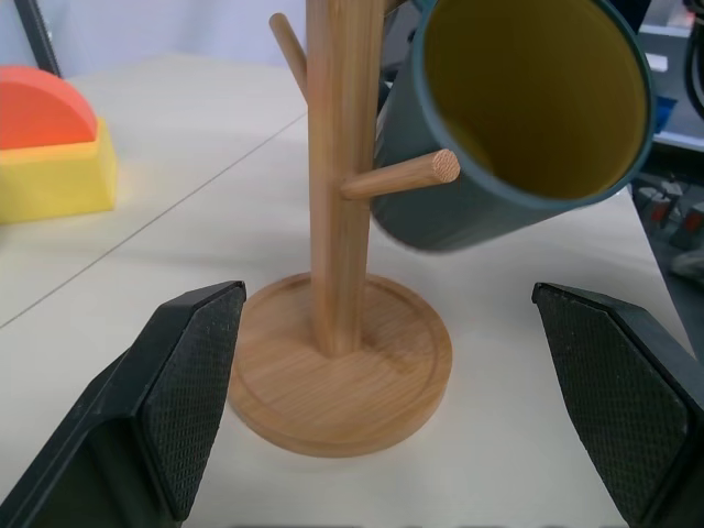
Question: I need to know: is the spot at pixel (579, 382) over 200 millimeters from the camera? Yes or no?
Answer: no

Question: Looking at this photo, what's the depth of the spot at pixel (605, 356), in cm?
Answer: The depth is 7.5 centimeters.

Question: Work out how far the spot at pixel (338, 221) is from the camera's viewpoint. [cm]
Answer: Looks like 18.6 centimeters.

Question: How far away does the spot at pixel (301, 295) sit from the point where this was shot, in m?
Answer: I'd estimate 0.272 meters.

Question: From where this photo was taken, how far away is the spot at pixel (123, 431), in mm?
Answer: Estimated at 58 millimeters.

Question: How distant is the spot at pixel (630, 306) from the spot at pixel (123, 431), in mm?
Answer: 86 millimeters or so.

